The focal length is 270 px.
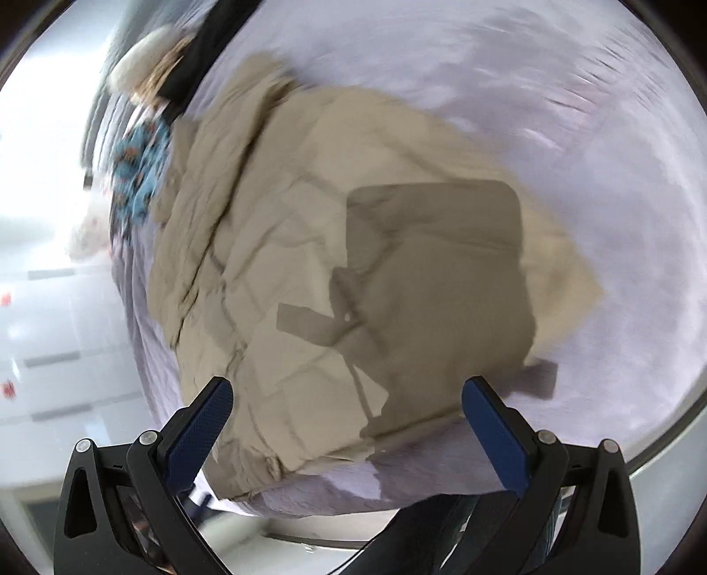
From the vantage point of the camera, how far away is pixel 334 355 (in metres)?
0.185

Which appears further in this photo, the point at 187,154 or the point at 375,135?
the point at 187,154

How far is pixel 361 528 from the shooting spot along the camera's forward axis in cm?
122.2

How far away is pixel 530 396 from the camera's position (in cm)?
12.8

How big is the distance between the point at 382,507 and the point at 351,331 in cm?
17.8

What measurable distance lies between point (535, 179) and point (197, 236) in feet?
1.275

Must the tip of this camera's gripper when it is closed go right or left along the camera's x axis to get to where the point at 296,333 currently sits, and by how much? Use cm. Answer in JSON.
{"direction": "left", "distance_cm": 4.0}

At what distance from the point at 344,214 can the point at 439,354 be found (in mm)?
112

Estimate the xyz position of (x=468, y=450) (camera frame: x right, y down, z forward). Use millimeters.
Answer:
(82, 97, 151)

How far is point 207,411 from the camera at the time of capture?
8.4 centimetres

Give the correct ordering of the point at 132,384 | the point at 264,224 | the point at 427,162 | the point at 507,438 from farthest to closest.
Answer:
the point at 132,384 > the point at 264,224 > the point at 427,162 > the point at 507,438

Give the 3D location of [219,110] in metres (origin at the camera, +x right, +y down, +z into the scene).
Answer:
(-0.184, -0.283, 0.288)

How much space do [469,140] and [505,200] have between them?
0.164ft

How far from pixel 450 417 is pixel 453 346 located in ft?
0.141

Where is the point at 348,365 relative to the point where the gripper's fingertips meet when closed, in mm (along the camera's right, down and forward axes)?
(0, 3, 48)

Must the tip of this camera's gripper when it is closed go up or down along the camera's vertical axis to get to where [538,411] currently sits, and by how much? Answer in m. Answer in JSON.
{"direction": "down", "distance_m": 0.027}

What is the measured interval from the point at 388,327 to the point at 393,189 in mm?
85

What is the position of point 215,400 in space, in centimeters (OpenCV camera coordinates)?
(-5.0, 3.6, 9.1)

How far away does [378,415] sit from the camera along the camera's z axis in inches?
6.31

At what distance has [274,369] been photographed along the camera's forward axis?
22.9 cm

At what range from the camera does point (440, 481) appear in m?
0.167

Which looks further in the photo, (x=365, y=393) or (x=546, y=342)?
(x=365, y=393)

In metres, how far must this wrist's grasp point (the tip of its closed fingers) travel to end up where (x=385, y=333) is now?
0.043

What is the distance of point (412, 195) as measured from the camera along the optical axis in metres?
0.149

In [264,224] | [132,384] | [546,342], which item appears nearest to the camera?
[546,342]

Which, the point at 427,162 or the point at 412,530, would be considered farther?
the point at 412,530

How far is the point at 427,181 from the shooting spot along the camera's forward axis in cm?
14.3
